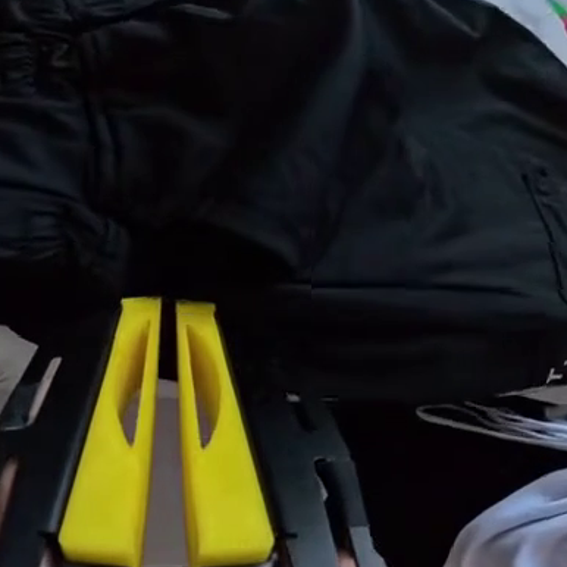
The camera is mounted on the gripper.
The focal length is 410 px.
Tell me the distance from the viewpoint to the point at <259, 538>. Report lengths in meters. Reply in plain English.
The point at <259, 538> is at a depth of 0.062 metres.

Give me the direct distance from the point at <96, 528> to the point at <102, 457>. Report lengths in meters. Reply in plain English.
Straight-line distance, the point at <96, 528> to the point at <102, 457>: 0.015 metres.

So how far away from us is the point at <55, 522> in this picture? Report lengths in meters. Reply in plain English.
The camera depth at the point at <55, 522> is 0.054 metres.

how far away is the point at <102, 457> from the camera in this shot
Report lengths in meters. Reply in plain English.
The camera is separated from the point at <102, 457> by 0.067 metres.

What distance separates the point at <55, 485> from the camera? Report lengths in meters. Reply in plain English.
From the lens, the point at <55, 485> is about 0.059 metres away.

Estimate depth: the point at <96, 528>. Report lengths in meters. Reply in plain English.
The distance from the camera to the point at <96, 528> comes out to 0.056 metres.

Estimate, in the real 3D scene, the distance from the point at <31, 467> to the point at <55, 522>. Report lengths in meters. Reply in plain English.
The estimated distance from the point at <55, 522> to the point at <31, 467> is 0.012 metres.

How far from the camera would you say the point at <31, 467> is? Report lengths in meters. Reply in plain English.
The z-distance from the camera to the point at <31, 467> is 0.060 metres.

